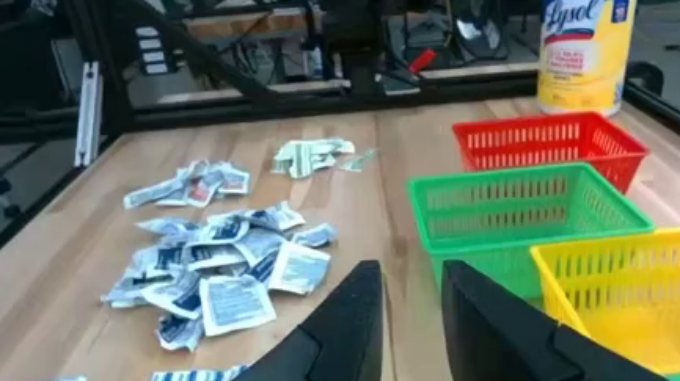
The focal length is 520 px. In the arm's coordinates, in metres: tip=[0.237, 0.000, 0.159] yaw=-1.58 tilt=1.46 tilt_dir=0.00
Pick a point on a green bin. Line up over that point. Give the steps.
Green bin: pixel (490, 212)
Where the gripper would land: below the image
Offset right in the image ≈ 0.069 m
Offset up in the image ≈ 0.293 m
Image right, in the arm's axes = (cos(yaw), sin(yaw)) = (cos(-1.58), sin(-1.58)) = (-0.009, -1.000)
Image up, in the arm's axes = (-sin(yaw), cos(yaw)) = (1.000, -0.009)
Move = offset right · image right + offset up · image up = 0.069 · (-0.009, -1.000) + 0.293 · (1.000, -0.009) = (0.292, -0.072) m
New position = tip + move = (0.237, 0.000) + (0.292, -0.072) = (0.529, -0.072) m
Length of the move = √(0.292² + (-0.072)²) = 0.301 m
Lined up before the move (within 0.02 m)? 0.301 ≥ 0.02, so no
